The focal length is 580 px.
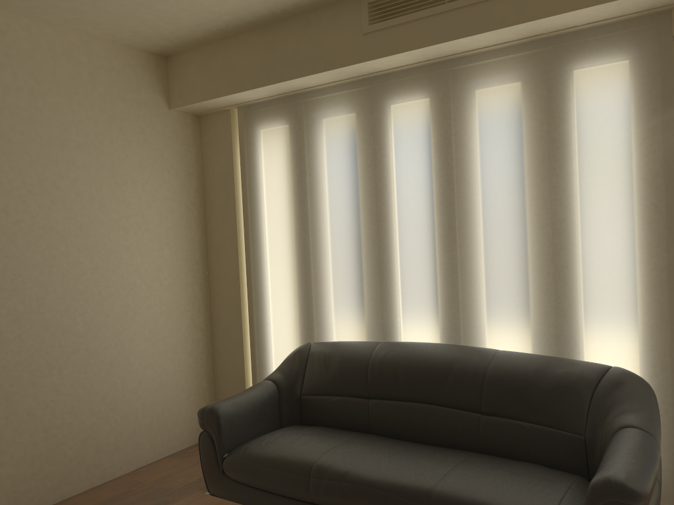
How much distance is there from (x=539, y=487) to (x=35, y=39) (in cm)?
375

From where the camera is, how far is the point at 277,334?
4.33 m

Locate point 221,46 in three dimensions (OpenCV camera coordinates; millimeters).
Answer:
(-813, -1453, 4110)

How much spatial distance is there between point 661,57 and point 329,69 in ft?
5.92

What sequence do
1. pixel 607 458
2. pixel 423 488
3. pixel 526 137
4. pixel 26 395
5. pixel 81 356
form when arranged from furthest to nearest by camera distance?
pixel 81 356, pixel 26 395, pixel 526 137, pixel 423 488, pixel 607 458

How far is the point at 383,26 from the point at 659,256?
1940 mm

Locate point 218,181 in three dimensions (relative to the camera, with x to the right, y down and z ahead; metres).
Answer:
(-0.94, -0.56, 4.61)

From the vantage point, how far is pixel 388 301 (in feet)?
12.4

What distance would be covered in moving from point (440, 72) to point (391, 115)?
1.31 feet

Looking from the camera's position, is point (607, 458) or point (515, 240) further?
point (515, 240)

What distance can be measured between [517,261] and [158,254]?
101 inches

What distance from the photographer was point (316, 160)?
4041 mm

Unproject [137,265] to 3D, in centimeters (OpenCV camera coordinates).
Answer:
(-143, 10, 418)

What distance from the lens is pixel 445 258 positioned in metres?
3.54

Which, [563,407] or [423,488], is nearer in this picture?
[423,488]

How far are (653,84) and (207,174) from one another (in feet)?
10.4

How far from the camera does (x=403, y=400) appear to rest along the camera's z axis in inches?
129

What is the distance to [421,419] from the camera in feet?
10.5

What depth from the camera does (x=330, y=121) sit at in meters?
3.96

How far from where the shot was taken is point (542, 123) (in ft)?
10.4

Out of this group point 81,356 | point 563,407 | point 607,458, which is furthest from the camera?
point 81,356

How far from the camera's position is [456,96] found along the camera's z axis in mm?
3451
